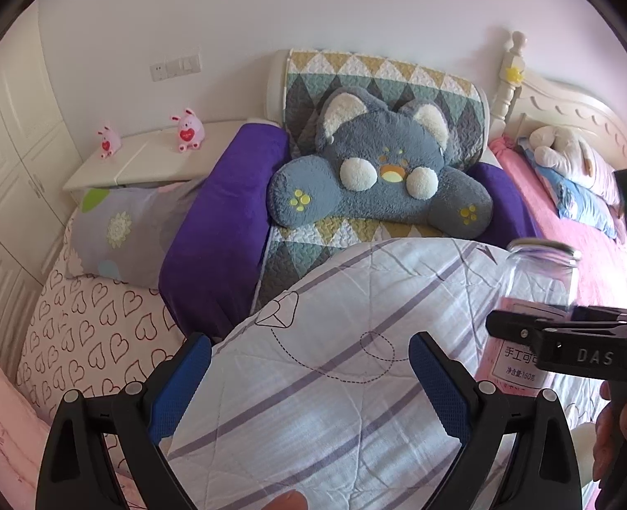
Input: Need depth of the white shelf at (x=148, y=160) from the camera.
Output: Roughly 807 mm
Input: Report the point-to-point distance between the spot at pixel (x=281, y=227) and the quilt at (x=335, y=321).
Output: Roughly 522 mm
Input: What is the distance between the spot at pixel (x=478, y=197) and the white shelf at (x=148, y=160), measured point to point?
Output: Roughly 1149 mm
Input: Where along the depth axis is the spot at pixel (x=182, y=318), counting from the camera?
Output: Roughly 433 mm
